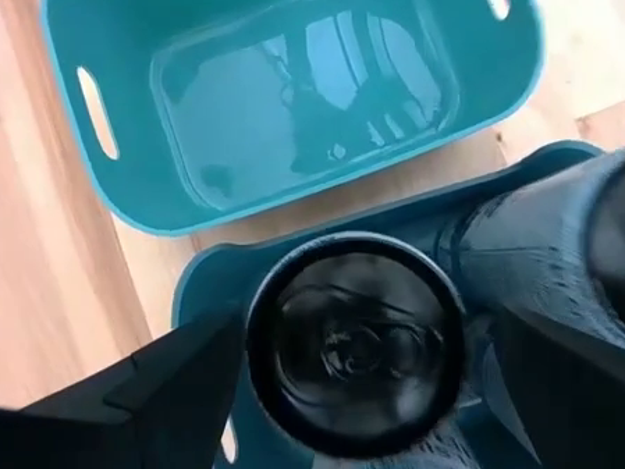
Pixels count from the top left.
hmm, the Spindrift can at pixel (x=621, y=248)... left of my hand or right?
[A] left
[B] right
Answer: [B]
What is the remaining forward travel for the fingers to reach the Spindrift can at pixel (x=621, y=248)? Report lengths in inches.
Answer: 0.2 in
